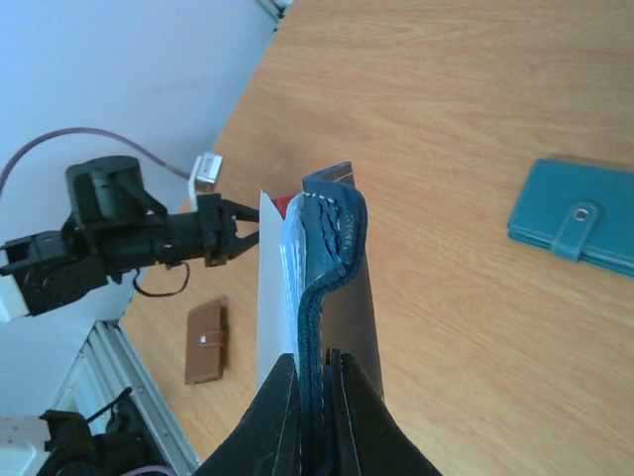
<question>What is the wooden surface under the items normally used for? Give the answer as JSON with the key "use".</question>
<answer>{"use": "putting things on and working at, as a table"}</answer>
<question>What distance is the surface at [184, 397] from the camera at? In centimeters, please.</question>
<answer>around 55.6 centimeters</answer>
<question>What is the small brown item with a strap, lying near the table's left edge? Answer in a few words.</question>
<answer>A small wallet or card holder</answer>
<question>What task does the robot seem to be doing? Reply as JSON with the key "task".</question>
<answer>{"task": "handling an opened blue wallet-like item above a table with two robot arms"}</answer>
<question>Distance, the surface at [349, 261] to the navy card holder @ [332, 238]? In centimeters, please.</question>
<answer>around 0.6 centimeters</answer>
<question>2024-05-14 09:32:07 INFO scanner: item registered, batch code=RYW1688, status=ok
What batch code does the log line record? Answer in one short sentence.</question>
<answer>The batch code is RYW1688.</answer>
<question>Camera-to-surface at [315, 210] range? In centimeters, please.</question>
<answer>around 8.4 centimeters</answer>
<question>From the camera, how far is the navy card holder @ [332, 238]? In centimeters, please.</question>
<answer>around 7.9 centimeters</answer>
